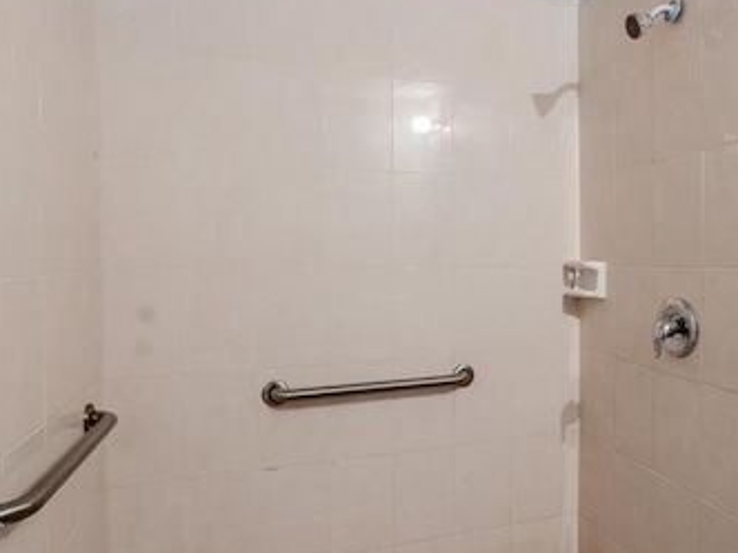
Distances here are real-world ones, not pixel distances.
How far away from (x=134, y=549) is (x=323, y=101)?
1255 millimetres

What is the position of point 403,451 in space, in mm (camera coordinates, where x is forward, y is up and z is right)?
(1670, -514, 120)

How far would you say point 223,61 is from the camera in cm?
157

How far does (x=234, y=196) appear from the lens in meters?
1.58

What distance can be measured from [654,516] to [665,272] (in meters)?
0.65

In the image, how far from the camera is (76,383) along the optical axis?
1.38 metres

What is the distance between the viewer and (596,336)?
1.64 m

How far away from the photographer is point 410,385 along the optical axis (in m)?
1.62

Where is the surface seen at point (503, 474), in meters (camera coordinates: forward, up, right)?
(1.71, -0.62, 0.43)

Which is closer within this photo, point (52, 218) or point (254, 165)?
point (52, 218)

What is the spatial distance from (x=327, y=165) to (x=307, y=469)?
84 cm

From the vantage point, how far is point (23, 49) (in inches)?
43.8

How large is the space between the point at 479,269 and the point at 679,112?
2.34 ft

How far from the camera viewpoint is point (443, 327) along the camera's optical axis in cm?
167

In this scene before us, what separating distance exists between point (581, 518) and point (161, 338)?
1.37 m

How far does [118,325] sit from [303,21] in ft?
3.02

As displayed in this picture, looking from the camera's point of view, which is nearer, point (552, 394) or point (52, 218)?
point (52, 218)

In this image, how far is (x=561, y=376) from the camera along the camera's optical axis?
173cm

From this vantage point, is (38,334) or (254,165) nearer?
(38,334)

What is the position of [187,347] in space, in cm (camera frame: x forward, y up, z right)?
(158, -18, -43)

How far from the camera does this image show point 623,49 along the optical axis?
1475 millimetres
